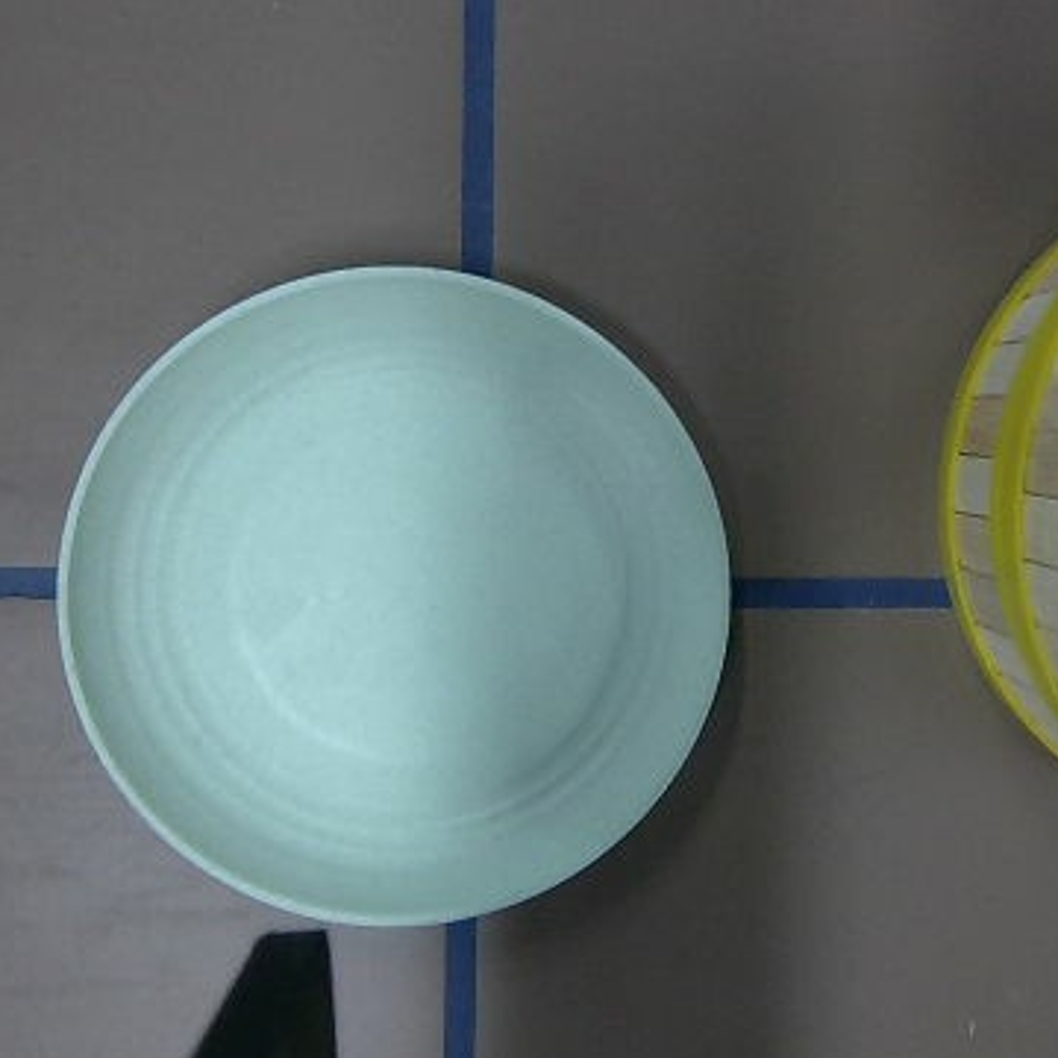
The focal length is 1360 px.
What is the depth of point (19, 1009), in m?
0.431
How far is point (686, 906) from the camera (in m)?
0.447
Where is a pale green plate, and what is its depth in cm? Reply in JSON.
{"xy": [395, 568], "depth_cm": 43.1}
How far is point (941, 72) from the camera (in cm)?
44.1
